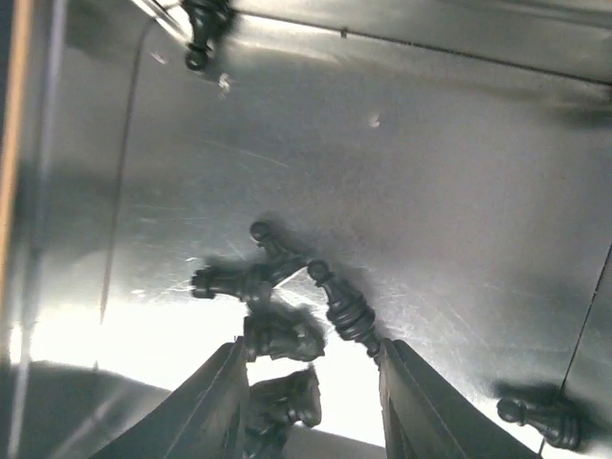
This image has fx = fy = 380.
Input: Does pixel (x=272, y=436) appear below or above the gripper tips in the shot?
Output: below
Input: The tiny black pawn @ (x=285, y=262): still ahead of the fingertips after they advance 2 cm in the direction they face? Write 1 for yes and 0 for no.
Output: 1
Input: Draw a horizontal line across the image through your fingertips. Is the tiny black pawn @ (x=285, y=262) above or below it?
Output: above
